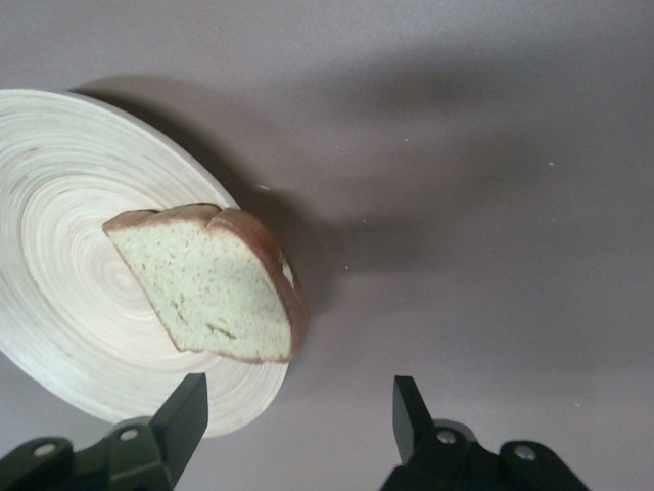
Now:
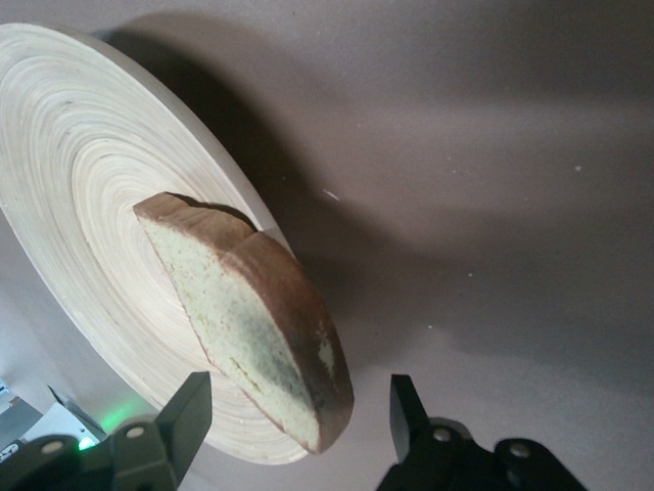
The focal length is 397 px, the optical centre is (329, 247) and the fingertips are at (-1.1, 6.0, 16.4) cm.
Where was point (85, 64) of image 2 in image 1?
[67, 114]
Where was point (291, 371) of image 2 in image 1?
[266, 291]
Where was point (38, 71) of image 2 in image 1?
[9, 126]
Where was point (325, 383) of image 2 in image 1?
[290, 292]
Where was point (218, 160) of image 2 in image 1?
[192, 164]
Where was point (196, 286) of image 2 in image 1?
[174, 269]
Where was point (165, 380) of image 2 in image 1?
[128, 396]
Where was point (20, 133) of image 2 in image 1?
out of view
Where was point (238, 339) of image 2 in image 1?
[217, 294]
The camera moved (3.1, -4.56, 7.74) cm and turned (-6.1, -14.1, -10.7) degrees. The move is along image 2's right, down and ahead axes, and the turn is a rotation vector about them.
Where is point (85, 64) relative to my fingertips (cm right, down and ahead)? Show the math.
In image 1: (67, 114)
Lens distortion: small
Without the rotation = (67, 114) rotated by (6.1, 14.1, 10.7) degrees = (211, 48)
Disparity in x = 211 - 85 = 126 px
Pixels from centre = 211 - 329 = -118 px
Depth = (focal length · move right - pixels from centre · move ahead) / disparity = (397 · 3.1 - (-118) · 7.74) / 126 = (1230.7 - (-913.32)) / 126 = 2144.02 / 126 = 17.0 cm
Right of the camera ≈ -10.6 cm
Down from the camera ≈ -7.9 cm
From the fingertips = (right, down, depth) - fingertips = (-10.6, -7.9, 17.0) - (-1.1, 6.0, 16.4) = (-9.5, -13.9, 0.6) cm
Between the fingers? no
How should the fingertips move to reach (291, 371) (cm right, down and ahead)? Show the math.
In image 1: (266, 291)
Lens distortion: small
Without the rotation = (266, 291) rotated by (6.1, 14.1, 10.7) degrees = (361, 245)
Disparity in y = 245 - 371 = -126 px
Pixels from centre = 245 - 247 = -2 px
Depth = (focal length · move down - pixels from centre · move ahead) / disparity = (397 · (-4.56) - (-2) · 7.74) / (-126) = (-1810.32 - (-15.48)) / (-126) = -1794.84 / (-126) = 14.2 cm
Right of the camera = (x - centre x) · depth / focal length = (291 - 329) · 14.2 / 397 = -1.4 cm
Down from the camera = (y - centre y) · depth / focal length = (371 - 247) · 14.2 / 397 = 4.4 cm
From the fingertips = (right, down, depth) - fingertips = (-1.4, 4.4, 14.2) - (-1.1, 6.0, 16.4) = (-0.3, -1.6, -2.2) cm
Between the fingers? maybe
